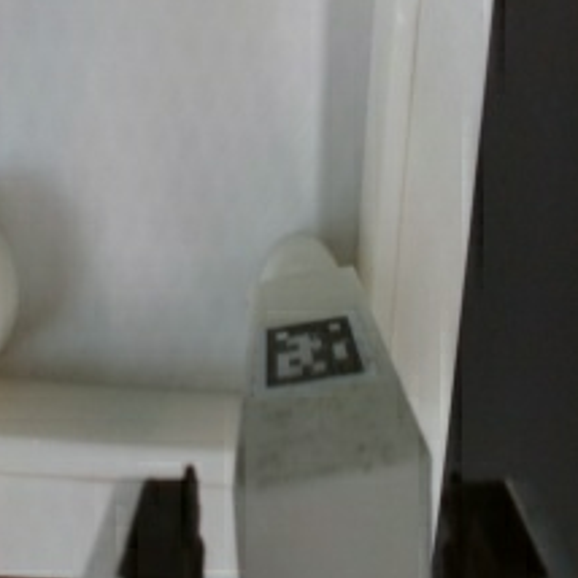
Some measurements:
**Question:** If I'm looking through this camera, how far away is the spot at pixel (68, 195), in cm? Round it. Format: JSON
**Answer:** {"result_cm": 14}

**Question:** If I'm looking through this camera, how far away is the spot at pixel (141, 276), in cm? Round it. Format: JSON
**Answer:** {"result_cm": 15}

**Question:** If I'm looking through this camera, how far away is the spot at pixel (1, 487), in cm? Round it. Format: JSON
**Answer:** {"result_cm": 13}

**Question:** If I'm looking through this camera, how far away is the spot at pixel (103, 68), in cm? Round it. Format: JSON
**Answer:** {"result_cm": 14}

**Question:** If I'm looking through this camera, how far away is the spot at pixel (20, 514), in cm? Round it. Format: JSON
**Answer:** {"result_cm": 14}

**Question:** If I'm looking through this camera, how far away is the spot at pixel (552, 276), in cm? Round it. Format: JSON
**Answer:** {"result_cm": 16}

